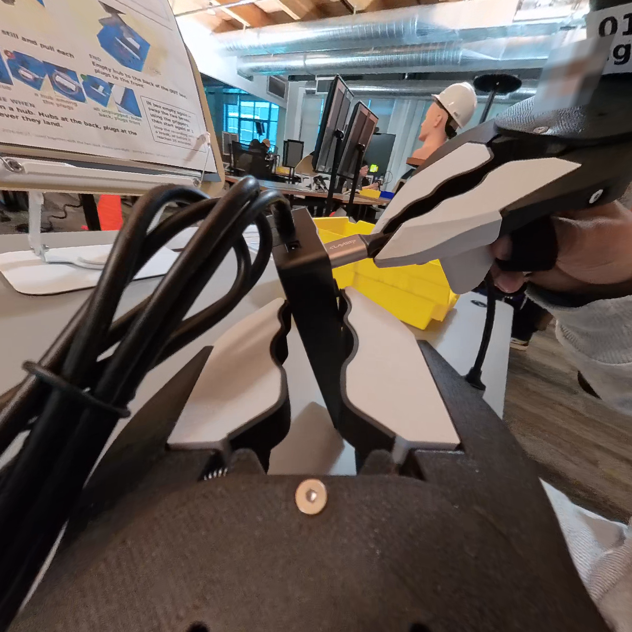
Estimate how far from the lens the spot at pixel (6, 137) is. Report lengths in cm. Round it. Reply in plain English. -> The distance between the lens and the spot at pixel (6, 137) is 25 cm.
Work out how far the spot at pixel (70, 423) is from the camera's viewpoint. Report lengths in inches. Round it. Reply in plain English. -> The estimated depth of the spot at pixel (70, 423) from the camera is 2 in.
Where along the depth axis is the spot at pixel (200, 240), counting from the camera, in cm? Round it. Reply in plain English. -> Seen from the camera, the spot at pixel (200, 240) lies at a depth of 7 cm.
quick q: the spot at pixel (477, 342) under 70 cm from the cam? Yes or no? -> Yes.
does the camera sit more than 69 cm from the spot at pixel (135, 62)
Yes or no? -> No.
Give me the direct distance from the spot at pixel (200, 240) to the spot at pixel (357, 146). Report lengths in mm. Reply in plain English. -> Measured in 3D, the distance from the spot at pixel (200, 240) to the spot at pixel (357, 146) is 1590 mm.
